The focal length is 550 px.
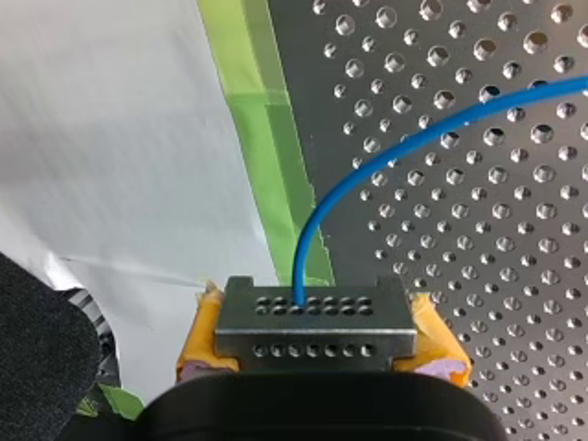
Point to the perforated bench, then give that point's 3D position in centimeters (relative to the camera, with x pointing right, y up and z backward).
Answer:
(557, 276), at (13.5, -2.9, -28.1)

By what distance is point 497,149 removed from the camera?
0.26 metres

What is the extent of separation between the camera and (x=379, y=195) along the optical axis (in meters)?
0.30

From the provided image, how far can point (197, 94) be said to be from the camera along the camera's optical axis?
1.051 feet

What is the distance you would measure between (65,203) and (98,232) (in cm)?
3.6

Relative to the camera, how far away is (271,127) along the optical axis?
0.31m

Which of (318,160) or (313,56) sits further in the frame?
(318,160)

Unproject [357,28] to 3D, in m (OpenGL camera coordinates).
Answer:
(0.029, 0.087, -0.254)

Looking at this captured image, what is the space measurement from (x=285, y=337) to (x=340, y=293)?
0.060ft

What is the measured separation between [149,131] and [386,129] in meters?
0.16

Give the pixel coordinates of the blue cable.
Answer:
[465, 114]

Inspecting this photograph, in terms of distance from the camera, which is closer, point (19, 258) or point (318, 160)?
point (318, 160)

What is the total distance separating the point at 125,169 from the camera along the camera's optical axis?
401mm

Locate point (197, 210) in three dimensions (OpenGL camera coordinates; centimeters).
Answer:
(-6.6, 0.7, -38.2)

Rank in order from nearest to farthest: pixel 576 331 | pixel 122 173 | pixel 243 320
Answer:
pixel 243 320
pixel 576 331
pixel 122 173

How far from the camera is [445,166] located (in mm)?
272

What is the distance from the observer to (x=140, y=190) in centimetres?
40.8

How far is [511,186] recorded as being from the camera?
0.26m

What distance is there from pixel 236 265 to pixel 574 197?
0.734 feet
